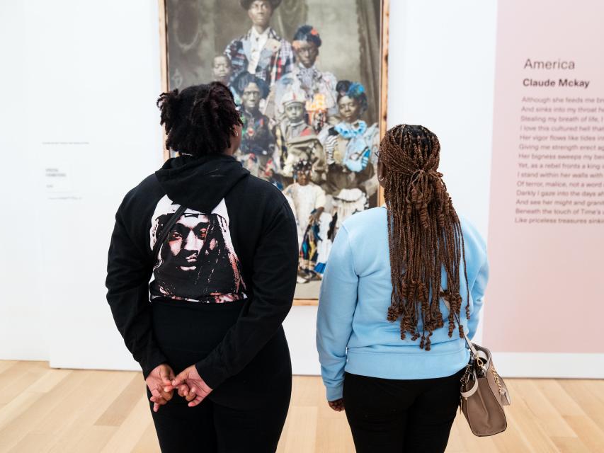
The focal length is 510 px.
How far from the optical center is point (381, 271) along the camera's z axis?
1529 millimetres

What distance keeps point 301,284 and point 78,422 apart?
156cm

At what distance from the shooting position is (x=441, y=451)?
168 cm

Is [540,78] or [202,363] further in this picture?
[540,78]

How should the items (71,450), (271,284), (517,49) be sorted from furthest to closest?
(517,49) → (71,450) → (271,284)

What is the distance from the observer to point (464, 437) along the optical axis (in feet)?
9.21

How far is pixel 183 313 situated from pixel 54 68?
8.65ft

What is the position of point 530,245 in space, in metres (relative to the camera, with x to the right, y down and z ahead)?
(1.54, 0.13, 3.41)

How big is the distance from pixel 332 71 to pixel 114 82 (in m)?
1.44

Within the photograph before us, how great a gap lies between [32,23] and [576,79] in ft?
11.7

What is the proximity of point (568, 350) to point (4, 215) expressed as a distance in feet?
13.6

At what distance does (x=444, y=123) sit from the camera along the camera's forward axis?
3.32m

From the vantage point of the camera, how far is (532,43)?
127 inches

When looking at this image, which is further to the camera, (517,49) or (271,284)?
(517,49)

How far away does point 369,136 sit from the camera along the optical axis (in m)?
3.33

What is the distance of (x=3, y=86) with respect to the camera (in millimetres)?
3634

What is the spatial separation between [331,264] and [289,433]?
5.42ft

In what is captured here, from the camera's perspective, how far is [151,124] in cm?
344

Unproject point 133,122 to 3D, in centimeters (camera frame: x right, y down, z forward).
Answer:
(-113, -69, 344)

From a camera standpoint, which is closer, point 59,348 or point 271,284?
point 271,284

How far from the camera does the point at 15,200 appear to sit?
12.4ft

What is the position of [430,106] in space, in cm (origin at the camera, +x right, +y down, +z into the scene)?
(83, -78, 331)

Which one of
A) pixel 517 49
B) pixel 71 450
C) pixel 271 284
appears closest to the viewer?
pixel 271 284
